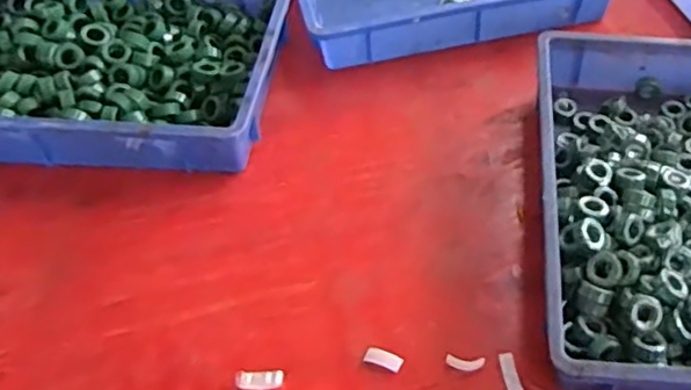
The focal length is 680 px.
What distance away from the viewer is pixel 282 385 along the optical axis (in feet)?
2.083

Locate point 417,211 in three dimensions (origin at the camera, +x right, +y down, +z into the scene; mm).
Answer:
(81, 18, 741)

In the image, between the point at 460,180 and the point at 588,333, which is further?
the point at 460,180

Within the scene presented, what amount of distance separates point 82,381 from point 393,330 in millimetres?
271

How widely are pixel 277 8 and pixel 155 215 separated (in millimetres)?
289

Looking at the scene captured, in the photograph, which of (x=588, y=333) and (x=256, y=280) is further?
(x=256, y=280)

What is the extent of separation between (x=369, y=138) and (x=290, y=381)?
0.302 metres

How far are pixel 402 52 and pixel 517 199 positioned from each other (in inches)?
9.90

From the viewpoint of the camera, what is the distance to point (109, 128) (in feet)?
2.481

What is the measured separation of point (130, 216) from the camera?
30.15 inches

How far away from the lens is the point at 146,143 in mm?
762

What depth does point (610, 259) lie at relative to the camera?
1.953 feet

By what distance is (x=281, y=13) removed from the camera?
0.861 m

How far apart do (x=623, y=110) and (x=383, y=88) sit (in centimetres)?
30.2

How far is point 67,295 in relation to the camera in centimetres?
72.2

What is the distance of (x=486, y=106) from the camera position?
0.822 m

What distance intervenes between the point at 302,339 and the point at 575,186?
31.1cm

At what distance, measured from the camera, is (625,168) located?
26.48 inches

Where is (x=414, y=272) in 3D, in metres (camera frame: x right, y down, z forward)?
(0.073, 0.077, 0.697)

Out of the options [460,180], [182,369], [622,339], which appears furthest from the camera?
[460,180]

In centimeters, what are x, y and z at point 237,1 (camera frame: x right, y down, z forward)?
(-13.4, -25.1, 91.1)

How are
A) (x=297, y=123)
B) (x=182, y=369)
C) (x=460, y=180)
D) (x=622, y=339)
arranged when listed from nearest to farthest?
(x=622, y=339)
(x=182, y=369)
(x=460, y=180)
(x=297, y=123)

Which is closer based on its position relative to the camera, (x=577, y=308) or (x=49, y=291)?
(x=577, y=308)
